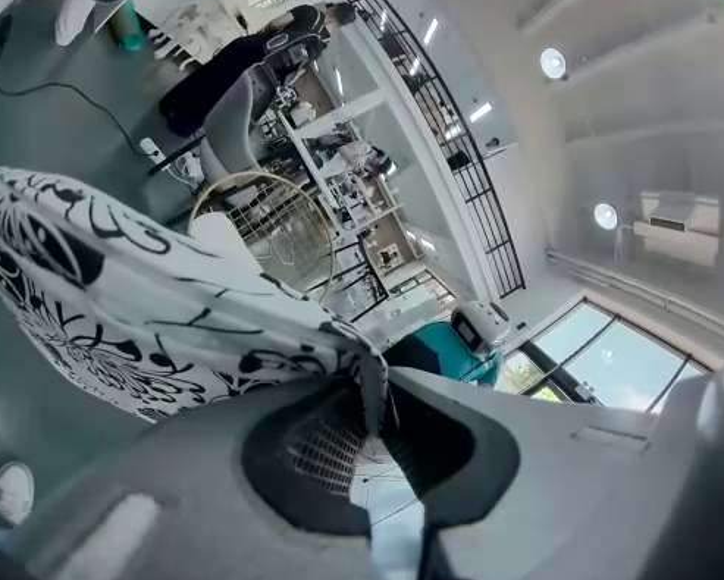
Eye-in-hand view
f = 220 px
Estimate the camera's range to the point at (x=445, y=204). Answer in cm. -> 389.0 centimeters
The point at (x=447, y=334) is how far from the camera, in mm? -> 1354 millimeters
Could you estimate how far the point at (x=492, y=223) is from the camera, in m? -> 4.267 meters
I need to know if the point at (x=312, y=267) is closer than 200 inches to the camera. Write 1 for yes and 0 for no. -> 1
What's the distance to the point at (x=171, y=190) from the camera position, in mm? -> 975 millimeters
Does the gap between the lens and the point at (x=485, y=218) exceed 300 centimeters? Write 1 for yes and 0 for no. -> 1
